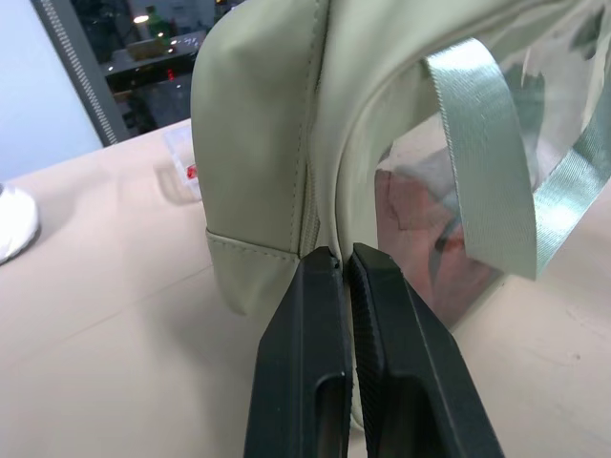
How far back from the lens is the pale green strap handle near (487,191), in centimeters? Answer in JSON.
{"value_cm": 10.8}
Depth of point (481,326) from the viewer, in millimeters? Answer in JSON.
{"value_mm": 188}
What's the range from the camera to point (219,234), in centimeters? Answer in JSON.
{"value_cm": 14.9}
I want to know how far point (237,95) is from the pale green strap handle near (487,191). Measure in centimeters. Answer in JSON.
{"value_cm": 8.1}
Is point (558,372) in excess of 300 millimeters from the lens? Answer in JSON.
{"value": false}
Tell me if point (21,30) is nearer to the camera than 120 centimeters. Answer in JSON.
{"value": true}
